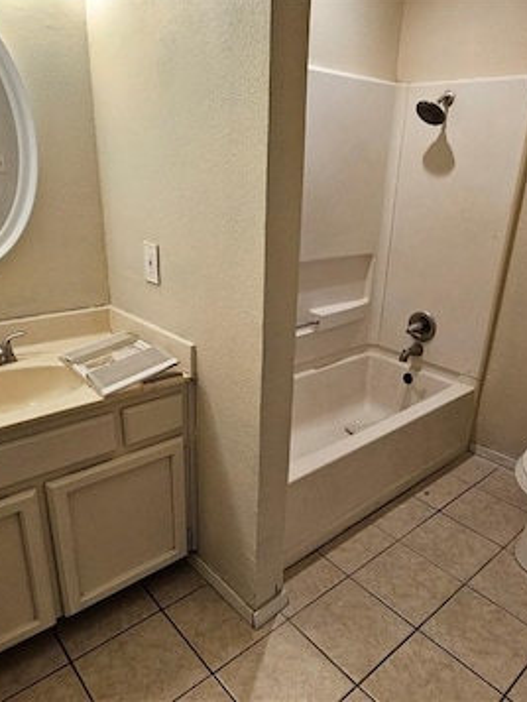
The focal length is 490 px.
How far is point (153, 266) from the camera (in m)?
1.57
